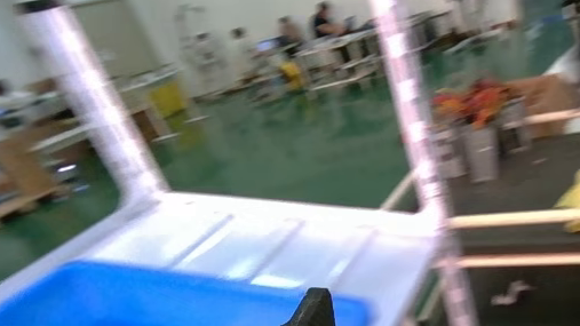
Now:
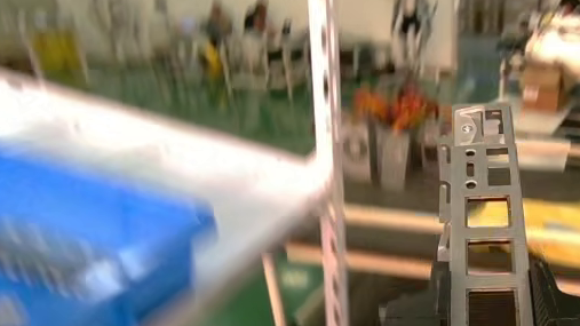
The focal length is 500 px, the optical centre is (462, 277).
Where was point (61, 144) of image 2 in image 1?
[232, 242]
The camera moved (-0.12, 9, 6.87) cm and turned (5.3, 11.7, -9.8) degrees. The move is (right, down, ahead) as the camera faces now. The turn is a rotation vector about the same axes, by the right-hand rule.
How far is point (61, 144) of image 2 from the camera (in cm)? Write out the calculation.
Same point in image 1: (232, 242)
Lens distortion: small
Without the rotation = (232, 242) rotated by (-5.3, -11.7, 9.8) degrees = (103, 234)
Disparity in y = 234 − 144 = 90 px
Pixels from centre = 234 − 277 = -43 px
Depth = (focal length × move down − pixels from centre × move ahead) / disparity = (500 × 9 − (-43) × 6.87) / 90 = (4500 − (-295.41)) / 90 = 4795.41 / 90 = 53.3 cm
